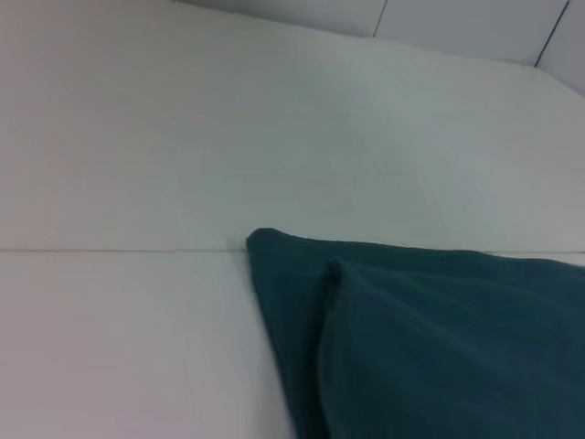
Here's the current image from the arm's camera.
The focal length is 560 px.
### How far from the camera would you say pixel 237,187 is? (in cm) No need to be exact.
42cm.

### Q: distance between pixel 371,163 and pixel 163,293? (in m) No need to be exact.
0.28m.

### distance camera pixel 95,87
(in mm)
507mm.

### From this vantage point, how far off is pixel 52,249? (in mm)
318mm.

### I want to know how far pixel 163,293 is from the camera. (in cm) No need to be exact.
31cm.

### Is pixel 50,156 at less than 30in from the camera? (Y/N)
Y.

